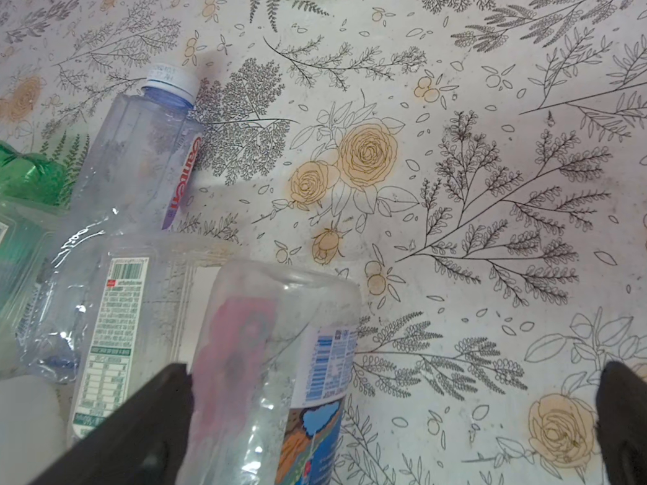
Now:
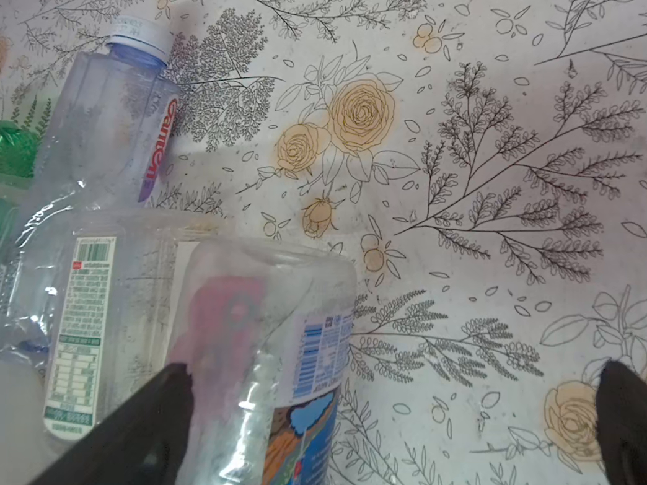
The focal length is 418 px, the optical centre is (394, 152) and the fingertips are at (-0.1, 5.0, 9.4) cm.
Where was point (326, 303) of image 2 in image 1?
[335, 320]
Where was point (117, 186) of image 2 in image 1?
[143, 215]
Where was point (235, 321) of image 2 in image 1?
[257, 331]
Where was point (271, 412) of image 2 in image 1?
[286, 413]
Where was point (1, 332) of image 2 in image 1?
[31, 347]
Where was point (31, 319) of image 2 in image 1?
[60, 335]
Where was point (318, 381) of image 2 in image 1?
[327, 388]
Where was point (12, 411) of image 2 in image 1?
[34, 421]
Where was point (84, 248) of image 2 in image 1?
[119, 267]
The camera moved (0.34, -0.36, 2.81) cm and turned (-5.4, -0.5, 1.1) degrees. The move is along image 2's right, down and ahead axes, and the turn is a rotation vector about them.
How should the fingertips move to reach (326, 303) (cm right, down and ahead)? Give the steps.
In image 1: (335, 320)
Lens distortion: small, but non-square pixels can throw off triangulation
Estimated depth ≈ 16.2 cm
Right of the camera ≈ -2.6 cm
Down from the camera ≈ 5.5 cm
From the fingertips = (right, down, depth) - fingertips = (-2.6, 5.5, 16.2) - (-0.1, 5.0, 9.4) = (-2.5, 0.5, 6.8) cm
If I closed now, would that point be between the fingertips? no
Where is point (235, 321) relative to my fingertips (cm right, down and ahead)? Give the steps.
In image 1: (257, 331)
Lens distortion: small
Without the rotation = (257, 331) rotated by (5.4, 0.5, -1.1) degrees = (269, 288)
Shift in x = 269 - 235 = 34 px
Pixels from centre = 269 - 394 = -125 px
Depth = (focal length × move right - pixels from centre × move ahead) / shift = (418 × 0.34 - (-125) × 2.81) / 34 = (142.12 - (-351.25)) / 34 = 493.37 / 34 = 14.5 cm
Right of the camera ≈ -5.5 cm
Down from the camera ≈ 5.5 cm
From the fingertips = (right, down, depth) - fingertips = (-5.5, 5.5, 14.5) - (-0.1, 5.0, 9.4) = (-5.4, 0.5, 5.1) cm
If I closed now, would that point be between the fingertips? no
